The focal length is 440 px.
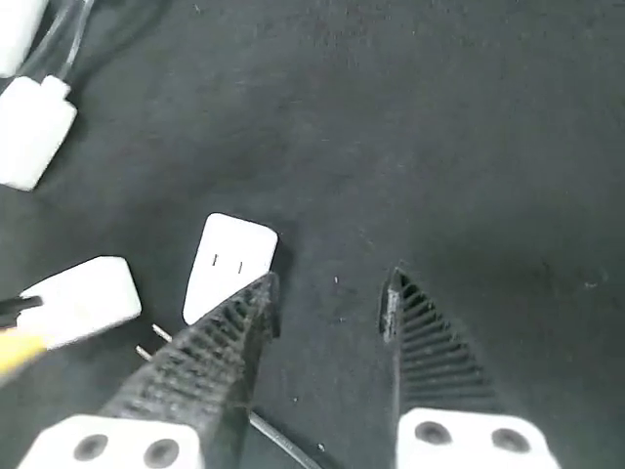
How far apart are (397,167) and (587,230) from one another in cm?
8.2

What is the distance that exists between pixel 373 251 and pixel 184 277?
0.294ft

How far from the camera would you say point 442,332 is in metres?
0.104

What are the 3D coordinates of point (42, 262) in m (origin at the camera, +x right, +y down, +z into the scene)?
(-0.132, 0.017, 0.223)

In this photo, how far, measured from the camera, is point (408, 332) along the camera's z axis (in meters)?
0.104

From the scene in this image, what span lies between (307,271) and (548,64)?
139mm

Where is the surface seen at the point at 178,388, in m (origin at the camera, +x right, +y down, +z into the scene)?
(-0.025, 0.031, 0.087)

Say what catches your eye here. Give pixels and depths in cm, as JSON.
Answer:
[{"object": "slotted socket", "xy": [230, 267], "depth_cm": 19.0}]

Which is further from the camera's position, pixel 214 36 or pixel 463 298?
pixel 214 36

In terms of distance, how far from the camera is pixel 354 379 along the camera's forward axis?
0.192 metres

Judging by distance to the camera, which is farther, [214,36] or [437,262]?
[214,36]

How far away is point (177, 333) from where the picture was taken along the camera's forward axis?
20.7cm

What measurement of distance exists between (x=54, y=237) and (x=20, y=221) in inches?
0.85

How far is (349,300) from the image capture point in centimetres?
19.7

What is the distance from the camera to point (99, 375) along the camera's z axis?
8.31 inches

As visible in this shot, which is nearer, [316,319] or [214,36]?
[316,319]

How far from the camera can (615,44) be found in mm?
190

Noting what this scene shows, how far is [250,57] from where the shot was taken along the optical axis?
217 millimetres
